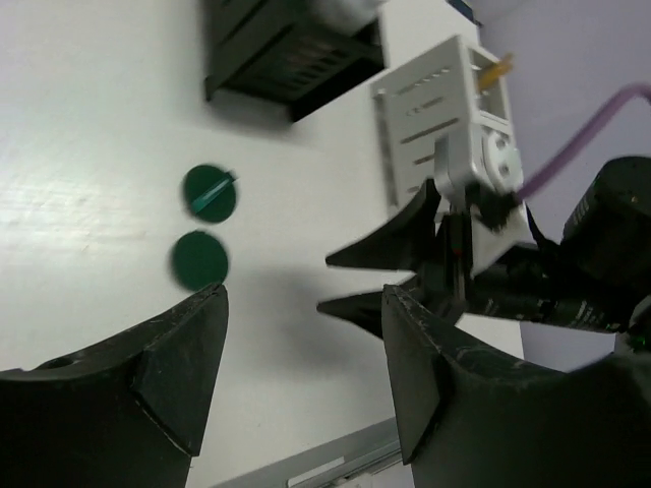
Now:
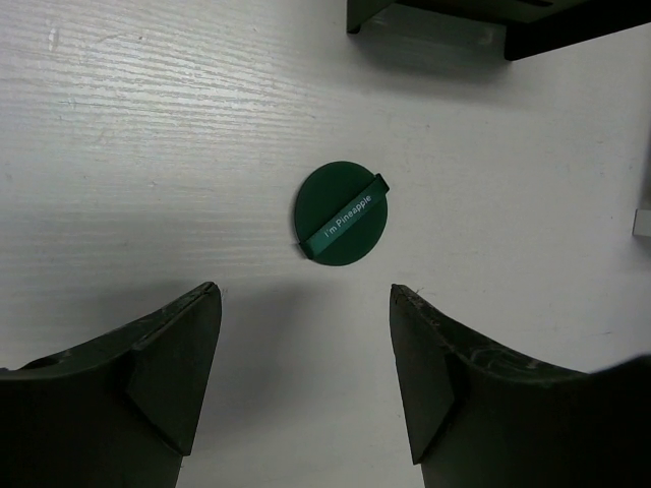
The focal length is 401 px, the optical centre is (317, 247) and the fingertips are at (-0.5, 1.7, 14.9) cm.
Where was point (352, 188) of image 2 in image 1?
[213, 178]
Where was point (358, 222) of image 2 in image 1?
[220, 195]
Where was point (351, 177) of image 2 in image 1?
[212, 173]
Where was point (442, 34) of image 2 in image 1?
[255, 106]
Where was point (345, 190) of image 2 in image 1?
[209, 179]
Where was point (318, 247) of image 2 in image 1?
[199, 207]
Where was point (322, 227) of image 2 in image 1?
[199, 196]
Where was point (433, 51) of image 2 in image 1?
[251, 113]
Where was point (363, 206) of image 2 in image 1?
[221, 187]
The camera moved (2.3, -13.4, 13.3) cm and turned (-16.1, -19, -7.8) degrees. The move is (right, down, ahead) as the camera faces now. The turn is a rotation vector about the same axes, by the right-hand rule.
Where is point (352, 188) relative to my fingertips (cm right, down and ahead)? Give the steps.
Match in image 1: (213, 178)
Lens distortion: small
Corrected for the turn = (213, 178) rotated by (16.1, 19, 7.8) degrees = (365, 50)
Disparity in y = 50 - 188 = -138 px
Pixels from centre = 50 - 247 = -197 px
Depth = (focal length * move down - pixels from centre * move ahead) / disparity = (401 * (-13.4) - (-197) * 13.3) / (-138) = (-5373.4 - (-2620.1)) / (-138) = -2753.3 / (-138) = 20.0 cm
Right of the camera = (x - centre x) * depth / focal length = (352 - 317) * 20.0 / 401 = 1.7 cm
Down from the camera = (y - centre y) * depth / focal length = (188 - 247) * 20.0 / 401 = -2.9 cm
From the fingertips = (right, down, depth) - fingertips = (1.7, -2.9, 20.0) - (-0.5, 1.7, 14.9) = (2.2, -4.6, 5.1) cm
Between the fingers? no
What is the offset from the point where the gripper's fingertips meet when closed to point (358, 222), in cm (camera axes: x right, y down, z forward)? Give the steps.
Match in image 1: (220, 195)
Lens distortion: small
Corrected for the turn = (220, 195) rotated by (16.1, 19, 7.8) degrees = (370, 70)
Disparity in y = 70 - 222 = -152 px
Pixels from centre = 70 - 247 = -177 px
Depth = (focal length * move down - pixels from centre * move ahead) / disparity = (401 * (-13.4) - (-177) * 13.3) / (-152) = (-5373.4 - (-2354.1)) / (-152) = -3019.3 / (-152) = 19.9 cm
Right of the camera = (x - centre x) * depth / focal length = (358 - 317) * 19.9 / 401 = 2.0 cm
Down from the camera = (y - centre y) * depth / focal length = (222 - 247) * 19.9 / 401 = -1.2 cm
From the fingertips = (right, down, depth) - fingertips = (2.0, -1.2, 19.9) - (-0.5, 1.7, 14.9) = (2.5, -2.9, 5.0) cm
Between the fingers? no
